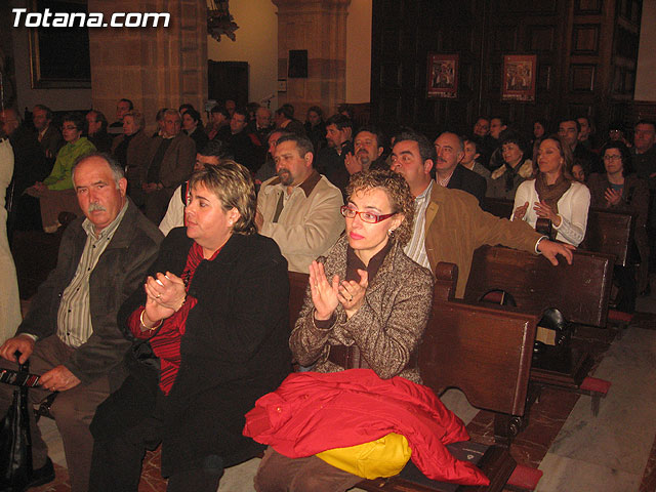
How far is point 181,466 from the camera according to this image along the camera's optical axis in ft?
7.64

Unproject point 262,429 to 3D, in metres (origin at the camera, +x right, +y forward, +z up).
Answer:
(-0.23, 2.34, -0.64)

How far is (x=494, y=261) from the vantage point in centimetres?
366

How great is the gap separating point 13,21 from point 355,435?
1182cm

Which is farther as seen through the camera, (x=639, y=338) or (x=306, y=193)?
(x=639, y=338)

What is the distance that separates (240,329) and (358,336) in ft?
1.46

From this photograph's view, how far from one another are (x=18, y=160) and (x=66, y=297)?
357 cm

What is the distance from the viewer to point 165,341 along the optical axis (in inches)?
98.2

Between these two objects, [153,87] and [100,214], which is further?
[153,87]

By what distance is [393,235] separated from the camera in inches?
102

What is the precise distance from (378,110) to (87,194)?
10.8 m

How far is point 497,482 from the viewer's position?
232 cm

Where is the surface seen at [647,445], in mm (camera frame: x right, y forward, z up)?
(1617, 3393, -1010)

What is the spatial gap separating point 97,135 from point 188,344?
274 inches

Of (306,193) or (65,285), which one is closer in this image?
(65,285)

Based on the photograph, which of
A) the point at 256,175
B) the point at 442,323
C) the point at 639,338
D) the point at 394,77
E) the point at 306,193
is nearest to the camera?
the point at 442,323

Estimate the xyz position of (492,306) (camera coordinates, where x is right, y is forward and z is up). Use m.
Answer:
(0.65, 2.63, -0.24)

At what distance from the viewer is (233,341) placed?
7.93 feet

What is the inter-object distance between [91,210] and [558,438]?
102 inches

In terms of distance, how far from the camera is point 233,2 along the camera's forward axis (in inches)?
669

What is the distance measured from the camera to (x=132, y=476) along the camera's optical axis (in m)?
2.53

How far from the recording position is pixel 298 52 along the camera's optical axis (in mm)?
13609

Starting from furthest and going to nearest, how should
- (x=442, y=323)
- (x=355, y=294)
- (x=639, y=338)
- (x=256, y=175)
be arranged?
(x=256, y=175) → (x=639, y=338) → (x=442, y=323) → (x=355, y=294)
